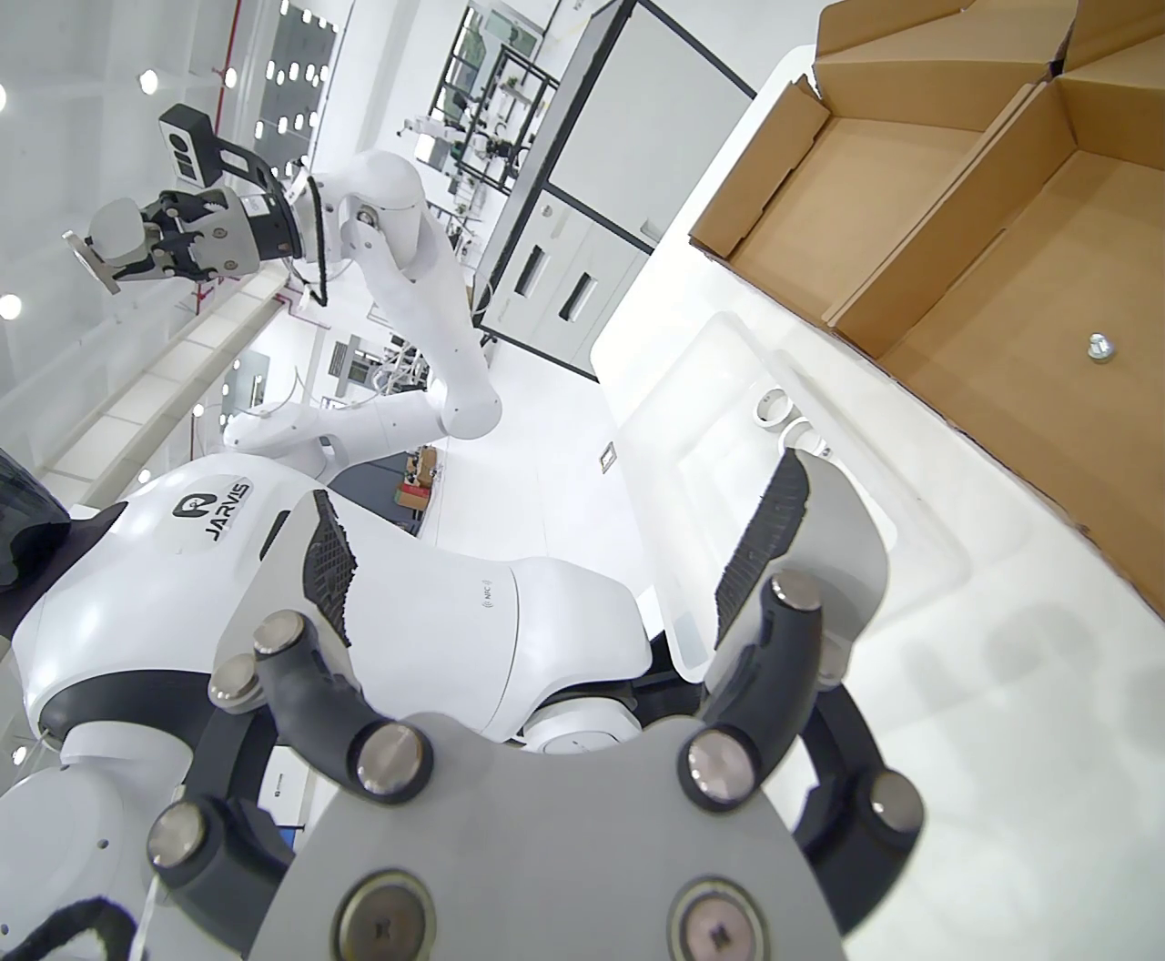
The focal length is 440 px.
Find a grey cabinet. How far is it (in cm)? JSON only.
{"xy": [566, 264], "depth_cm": 101.7}
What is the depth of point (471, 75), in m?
4.855
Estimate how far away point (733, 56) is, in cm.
212.9
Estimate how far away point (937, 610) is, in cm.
27.8
